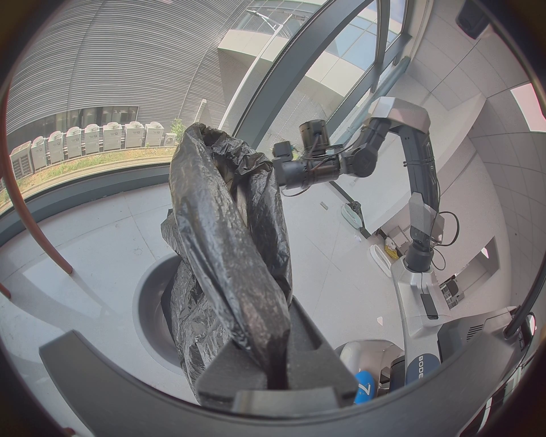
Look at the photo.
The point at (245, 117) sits 0.77 m from the camera.
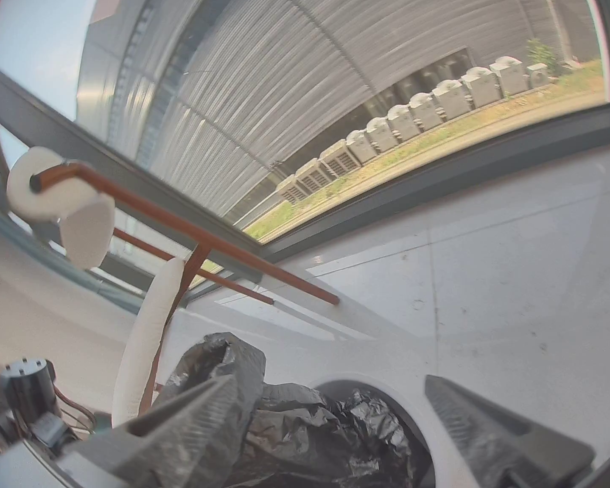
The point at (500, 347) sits 0.26 m from the camera.
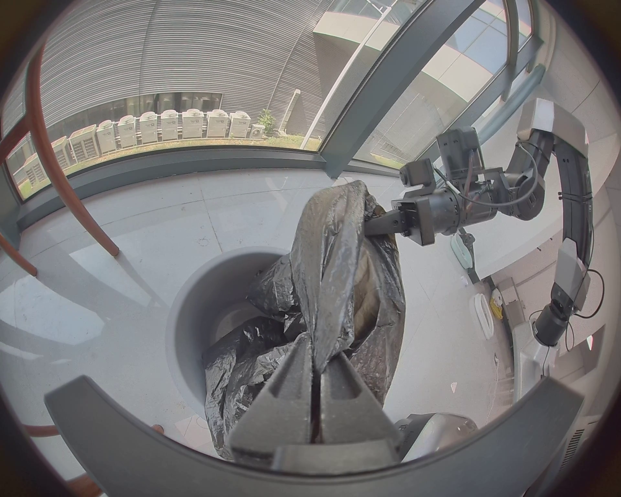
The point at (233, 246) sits 0.44 m from the camera.
